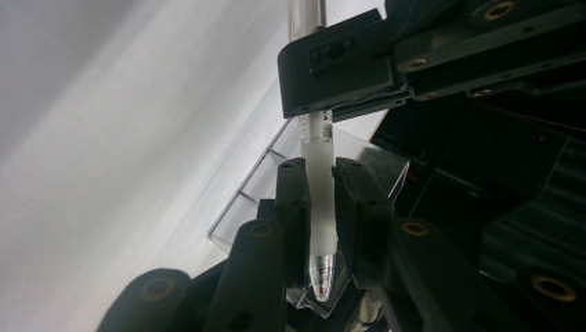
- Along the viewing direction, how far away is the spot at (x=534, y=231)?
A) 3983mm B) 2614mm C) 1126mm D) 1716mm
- D)
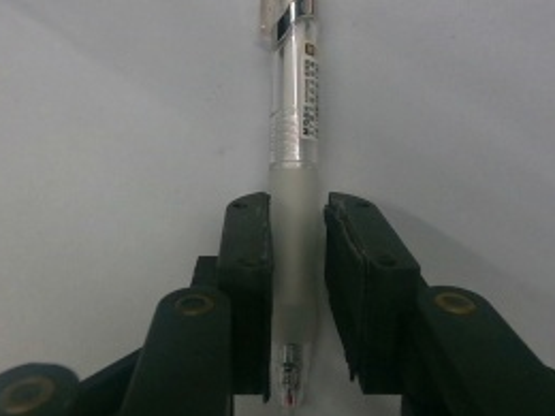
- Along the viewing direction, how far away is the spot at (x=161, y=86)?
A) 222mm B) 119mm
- B)
